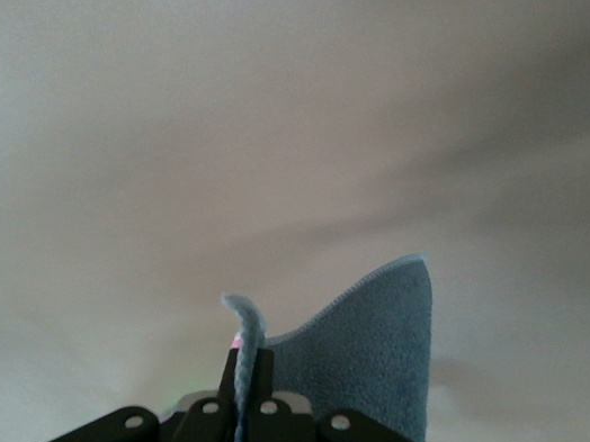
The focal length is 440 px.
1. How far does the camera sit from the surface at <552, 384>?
18.6in
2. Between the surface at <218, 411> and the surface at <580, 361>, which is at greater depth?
The surface at <580, 361>
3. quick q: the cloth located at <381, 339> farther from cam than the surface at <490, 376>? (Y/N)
N
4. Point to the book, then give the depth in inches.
Book not found
